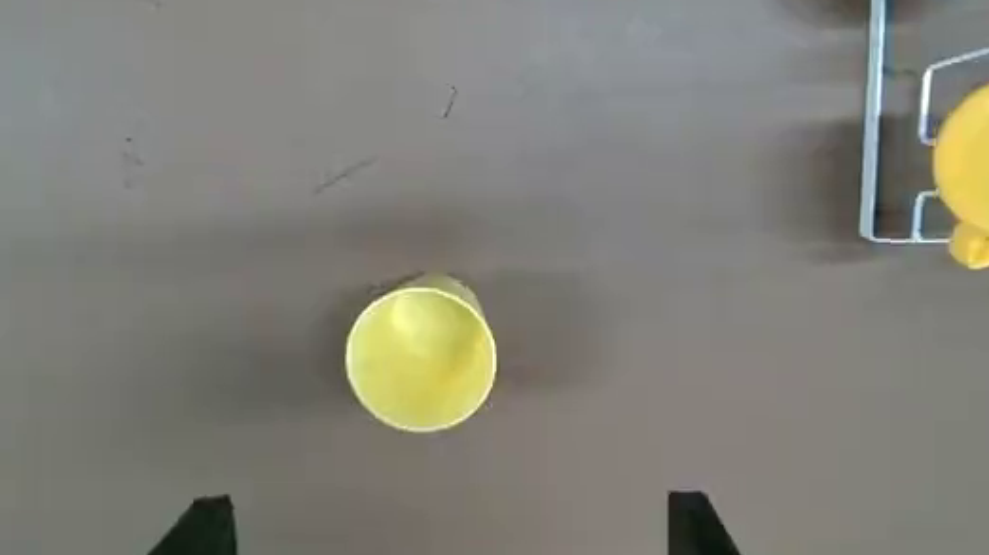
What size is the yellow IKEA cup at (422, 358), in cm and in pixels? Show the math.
Actual size ≈ 7.8 cm
Edge pixels: (355, 392), (487, 326)
Apparent size = sqrt((487 - 355)^2 + (392 - 326)^2) = 148 px
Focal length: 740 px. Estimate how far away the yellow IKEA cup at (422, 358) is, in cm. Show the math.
Distance from the camera = focal length * actual size / apparent size = 740 * 7.8 / 148 = 39.0 cm
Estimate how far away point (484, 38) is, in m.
0.422
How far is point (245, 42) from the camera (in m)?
0.425
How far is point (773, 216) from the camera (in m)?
0.435
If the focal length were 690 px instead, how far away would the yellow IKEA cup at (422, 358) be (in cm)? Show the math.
Distance from the camera = focal length * actual size / apparent size = 690 * 7.8 / 148 = 36.4 cm
